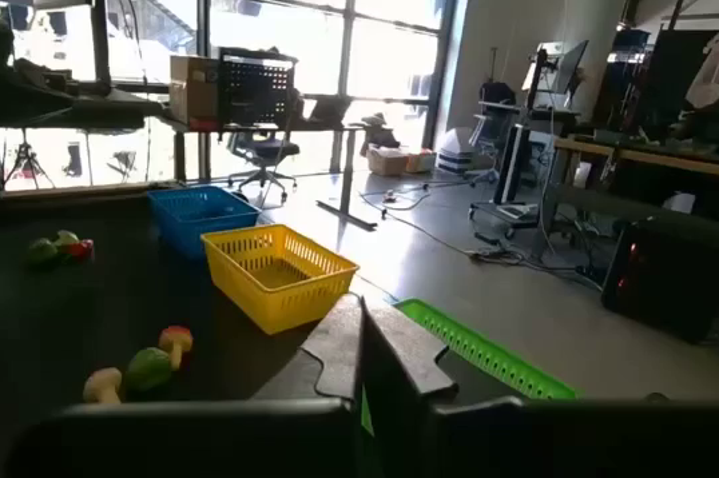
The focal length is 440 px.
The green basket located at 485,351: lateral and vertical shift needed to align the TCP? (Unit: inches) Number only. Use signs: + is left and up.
-4.4, -5.7

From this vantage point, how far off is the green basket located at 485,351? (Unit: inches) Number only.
13.3

